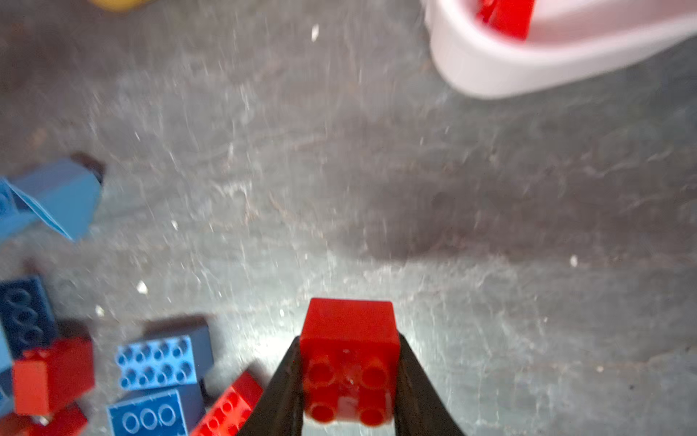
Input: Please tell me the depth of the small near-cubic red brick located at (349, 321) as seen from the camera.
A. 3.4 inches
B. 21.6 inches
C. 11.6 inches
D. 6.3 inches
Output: A
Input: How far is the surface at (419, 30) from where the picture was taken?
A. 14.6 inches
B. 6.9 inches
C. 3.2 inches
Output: B
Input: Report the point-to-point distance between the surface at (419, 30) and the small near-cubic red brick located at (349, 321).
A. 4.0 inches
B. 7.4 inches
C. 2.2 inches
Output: B
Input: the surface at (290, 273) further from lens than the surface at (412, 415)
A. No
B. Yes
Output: B
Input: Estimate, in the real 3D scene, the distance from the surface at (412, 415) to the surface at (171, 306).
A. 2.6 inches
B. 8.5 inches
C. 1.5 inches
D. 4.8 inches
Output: B
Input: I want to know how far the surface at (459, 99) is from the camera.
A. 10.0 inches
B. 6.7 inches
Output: B
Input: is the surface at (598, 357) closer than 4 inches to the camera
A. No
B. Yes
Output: A
